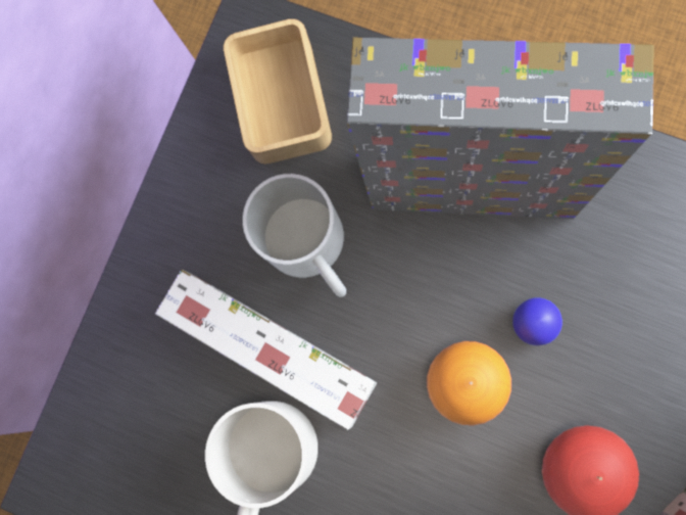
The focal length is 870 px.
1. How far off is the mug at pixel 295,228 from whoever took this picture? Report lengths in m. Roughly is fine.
0.83 m
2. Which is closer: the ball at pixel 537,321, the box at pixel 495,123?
The box
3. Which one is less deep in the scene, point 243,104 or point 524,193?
Point 524,193
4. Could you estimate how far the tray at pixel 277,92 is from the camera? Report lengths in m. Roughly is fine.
0.86 m
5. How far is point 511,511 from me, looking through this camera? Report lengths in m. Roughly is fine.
0.78 m
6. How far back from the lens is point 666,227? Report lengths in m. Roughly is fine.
0.81 m
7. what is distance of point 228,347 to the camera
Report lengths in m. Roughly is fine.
0.78 m
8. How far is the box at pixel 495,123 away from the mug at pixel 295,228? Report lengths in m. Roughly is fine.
0.33 m
